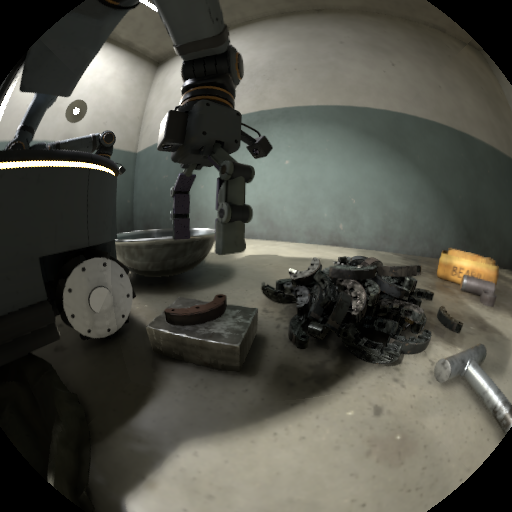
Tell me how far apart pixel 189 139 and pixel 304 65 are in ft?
5.398

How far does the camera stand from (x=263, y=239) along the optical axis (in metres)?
1.289

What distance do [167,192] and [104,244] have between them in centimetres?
158.0

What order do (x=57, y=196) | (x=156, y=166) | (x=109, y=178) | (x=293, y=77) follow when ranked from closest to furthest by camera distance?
1. (x=57, y=196)
2. (x=109, y=178)
3. (x=293, y=77)
4. (x=156, y=166)

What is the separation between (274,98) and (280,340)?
153.3cm

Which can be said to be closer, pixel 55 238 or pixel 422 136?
pixel 55 238

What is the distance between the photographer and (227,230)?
13.4 centimetres

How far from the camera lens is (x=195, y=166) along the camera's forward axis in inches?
7.49

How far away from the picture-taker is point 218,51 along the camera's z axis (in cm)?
10.6

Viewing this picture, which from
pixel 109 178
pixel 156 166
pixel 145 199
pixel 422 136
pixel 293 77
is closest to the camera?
pixel 109 178

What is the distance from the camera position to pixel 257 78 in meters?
1.033

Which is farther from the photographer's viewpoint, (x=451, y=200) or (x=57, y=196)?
(x=451, y=200)

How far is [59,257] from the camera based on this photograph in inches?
6.14

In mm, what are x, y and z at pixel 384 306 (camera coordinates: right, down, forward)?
(179, 70, 209)

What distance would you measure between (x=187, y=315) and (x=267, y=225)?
1118 mm

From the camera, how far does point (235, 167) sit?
12.0cm

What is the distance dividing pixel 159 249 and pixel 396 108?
1594 millimetres

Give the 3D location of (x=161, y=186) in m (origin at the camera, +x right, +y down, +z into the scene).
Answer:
(-0.939, -0.691, 1.589)

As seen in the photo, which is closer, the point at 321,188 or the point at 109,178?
the point at 109,178

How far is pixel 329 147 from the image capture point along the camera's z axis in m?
0.993

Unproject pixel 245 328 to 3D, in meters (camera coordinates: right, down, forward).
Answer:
(-0.012, 0.080, 0.194)

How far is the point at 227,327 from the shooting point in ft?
0.636

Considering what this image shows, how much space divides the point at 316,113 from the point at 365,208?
734 millimetres
